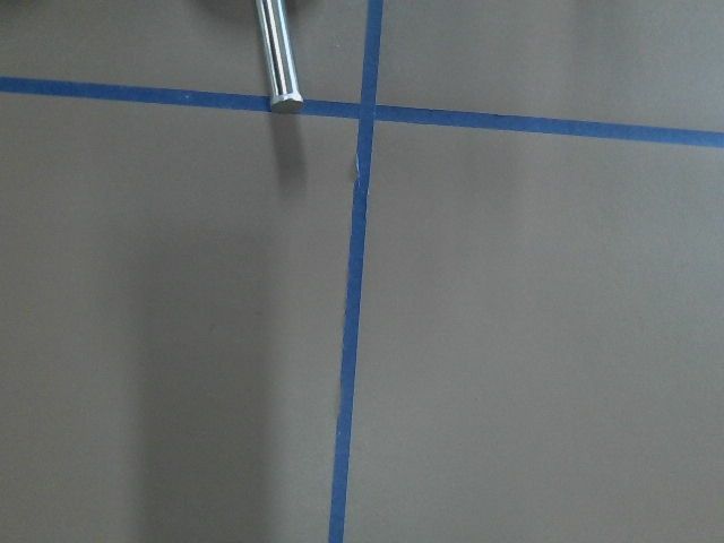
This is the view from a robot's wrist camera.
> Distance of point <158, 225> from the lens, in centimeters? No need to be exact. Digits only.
35
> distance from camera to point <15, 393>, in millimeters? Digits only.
345
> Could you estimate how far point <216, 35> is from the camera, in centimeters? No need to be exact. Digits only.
34
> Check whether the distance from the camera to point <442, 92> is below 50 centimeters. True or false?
true
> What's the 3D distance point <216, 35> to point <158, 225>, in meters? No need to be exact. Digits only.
0.13
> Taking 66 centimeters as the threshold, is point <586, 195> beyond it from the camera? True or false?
false
